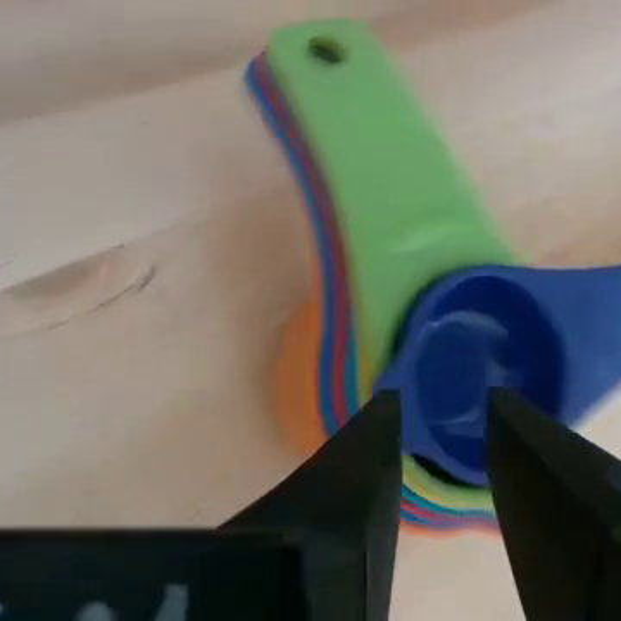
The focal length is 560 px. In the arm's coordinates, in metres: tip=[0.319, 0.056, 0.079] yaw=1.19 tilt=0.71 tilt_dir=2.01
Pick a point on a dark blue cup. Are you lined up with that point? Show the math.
Dark blue cup: at (463, 361)
Spot straight below the gripper: (285, 399)
Offset right in the picture ≈ 0.025 m
Offset up in the picture ≈ 0.011 m
Picture right, in the arm's axes = (cos(yaw), sin(yaw)) = (cos(1.19), sin(1.19)) = (0.372, 0.928)
Picture up, in the arm's axes = (-sin(yaw), cos(yaw)) = (-0.928, 0.372)
Move = offset right × picture right + offset up × picture up = 0.025 × (0.372, 0.928) + 0.011 × (-0.928, 0.372) = (-0.001, 0.027) m
New position = tip + move = (0.319, 0.056) + (-0.001, 0.027) = (0.318, 0.083) m
Length of the move = √((-0.001)² + 0.027²) = 0.027 m
Lined up (within 0.02 m)? 0.027 ≥ 0.02, so no
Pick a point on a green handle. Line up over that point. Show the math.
Green handle: at (364, 190)
Spot straight below the gripper: (285, 399)
Offset right in the picture ≈ -0.004 m
Offset up in the picture ≈ 0.052 m
Picture right, in the arm's axes = (cos(yaw), sin(yaw)) = (cos(1.19), sin(1.19)) = (0.372, 0.928)
Picture up, in the arm's axes = (-sin(yaw), cos(yaw)) = (-0.928, 0.372)
Move = offset right × picture right + offset up × picture up = -0.004 × (0.372, 0.928) + 0.052 × (-0.928, 0.372) = (-0.050, 0.016) m
New position = tip + move = (0.319, 0.056) + (-0.050, 0.016) = (0.269, 0.072) m
Length of the move = √((-0.050)² + 0.016²) = 0.052 m
Lined up already (within 0.02 m)? 0.052 ≥ 0.02, so no
